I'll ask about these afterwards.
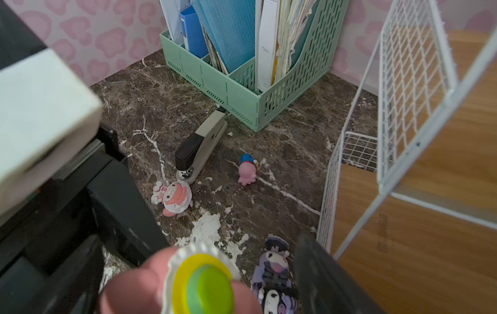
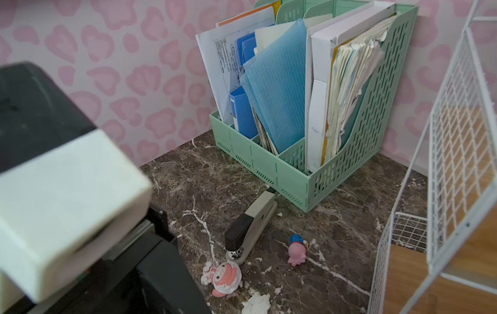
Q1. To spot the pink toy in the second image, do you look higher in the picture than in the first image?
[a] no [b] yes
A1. a

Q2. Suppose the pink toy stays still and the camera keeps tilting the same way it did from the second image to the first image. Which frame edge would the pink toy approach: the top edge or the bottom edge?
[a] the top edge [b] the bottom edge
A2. a

